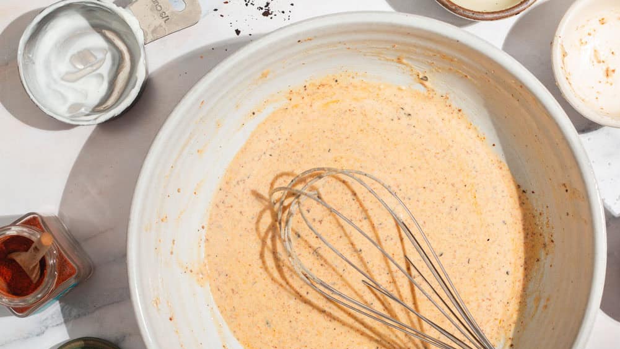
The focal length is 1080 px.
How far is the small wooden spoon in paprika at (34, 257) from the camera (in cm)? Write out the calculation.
Endpoints: (20, 266), (52, 237)
Actual size ≈ 2.5 cm
Apparent size = √((52 − 20)² + (266 − 237)²) = 43 px
Distance = focal length × actual size ÷ apparent size = 1080 × 2.5 ÷ 43 = 62.8 cm
